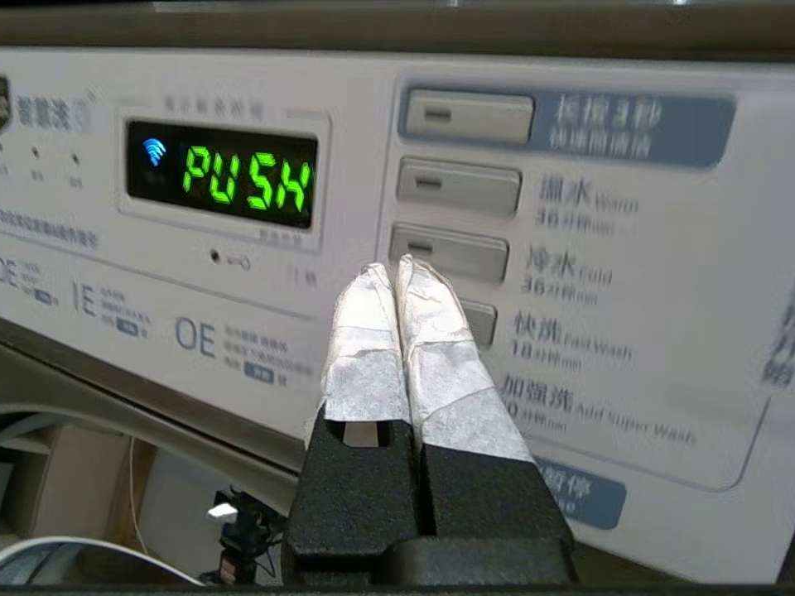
### Hey, how wide's the display? Round it.
approx. 3 cm

### What's the span of the fast-wash button near (x=448, y=114) along its longest direction? Round it.
approx. 3 cm

### Need depth of the display from the camera. Round it.
approx. 17 cm

